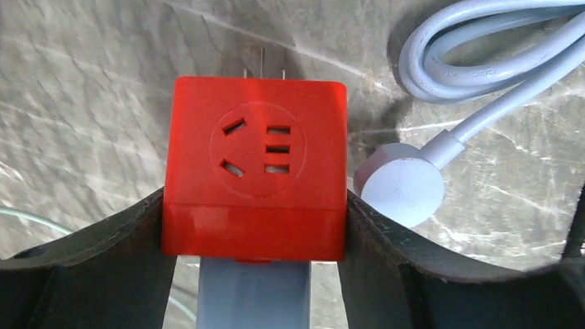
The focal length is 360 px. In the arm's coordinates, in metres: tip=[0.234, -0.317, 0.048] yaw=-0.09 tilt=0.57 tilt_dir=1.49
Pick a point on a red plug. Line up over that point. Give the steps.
Red plug: at (254, 168)
Where the gripper would land: (258, 190)
Offset right in the picture ≈ 0.000 m
Offset up in the picture ≈ 0.022 m
Picture right, in the arm's axes = (cos(yaw), sin(yaw)) = (cos(-0.09), sin(-0.09)) = (0.996, -0.090)
Picture up, in the arm's axes = (-sin(yaw), cos(yaw)) = (0.090, 0.996)
Move = offset right × picture right + offset up × picture up = 0.000 × (0.996, -0.090) + 0.022 × (0.090, 0.996) = (0.002, 0.022) m
Goal = tip + move = (0.234, -0.317) + (0.002, 0.022) = (0.236, -0.295) m
Distance to move = √(0.002² + 0.022²) = 0.022 m
Lined up before moving (within 0.02 m)? 0.022 ≥ 0.02, so no
